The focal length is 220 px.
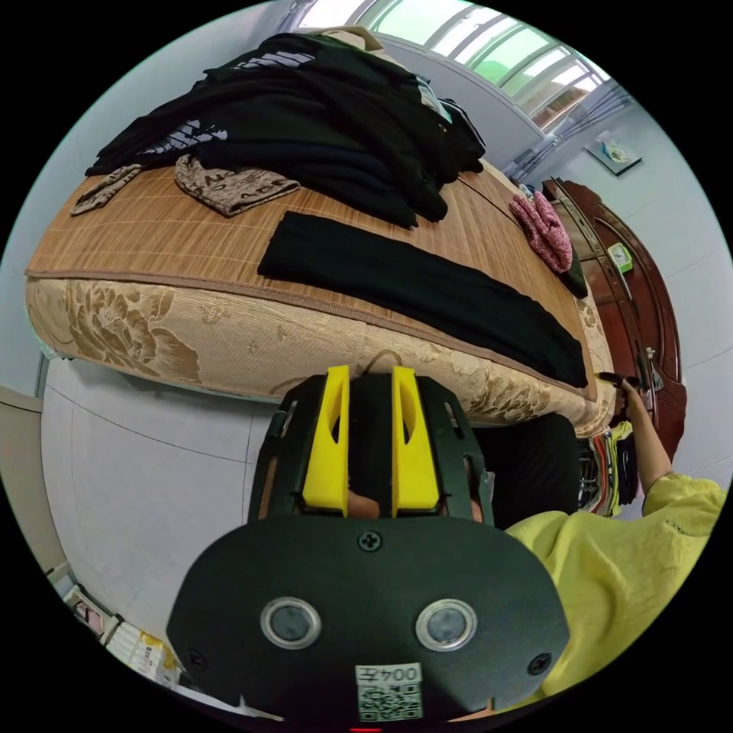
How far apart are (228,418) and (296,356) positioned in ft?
2.038

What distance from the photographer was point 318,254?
255mm

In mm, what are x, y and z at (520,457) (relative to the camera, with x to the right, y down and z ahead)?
(401, 223, 459)

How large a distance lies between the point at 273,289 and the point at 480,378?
34.2cm

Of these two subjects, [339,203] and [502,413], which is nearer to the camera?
[339,203]

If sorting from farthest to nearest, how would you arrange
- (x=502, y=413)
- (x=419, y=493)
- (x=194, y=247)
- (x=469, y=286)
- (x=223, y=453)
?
(x=223, y=453) > (x=502, y=413) > (x=469, y=286) > (x=194, y=247) > (x=419, y=493)

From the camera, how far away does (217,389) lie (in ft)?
0.970

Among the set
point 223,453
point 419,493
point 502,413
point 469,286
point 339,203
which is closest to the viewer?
point 419,493

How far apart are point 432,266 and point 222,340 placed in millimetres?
348

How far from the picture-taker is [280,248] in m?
0.229

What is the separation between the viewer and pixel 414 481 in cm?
6.7

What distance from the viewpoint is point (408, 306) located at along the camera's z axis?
0.295m

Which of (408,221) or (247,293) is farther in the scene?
(408,221)

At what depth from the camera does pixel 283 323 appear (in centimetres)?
23.5

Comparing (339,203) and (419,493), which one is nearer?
(419,493)

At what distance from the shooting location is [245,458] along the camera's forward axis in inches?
26.23

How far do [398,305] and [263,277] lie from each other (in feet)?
0.591

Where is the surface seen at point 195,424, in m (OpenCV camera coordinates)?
(-0.628, 0.188, 0.623)

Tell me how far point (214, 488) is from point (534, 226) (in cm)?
163.1

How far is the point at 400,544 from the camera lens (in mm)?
45

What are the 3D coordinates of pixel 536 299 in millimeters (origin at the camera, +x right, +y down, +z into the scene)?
(528, -230, 533)

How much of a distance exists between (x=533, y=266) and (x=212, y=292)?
3.136ft

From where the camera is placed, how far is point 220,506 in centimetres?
58.1
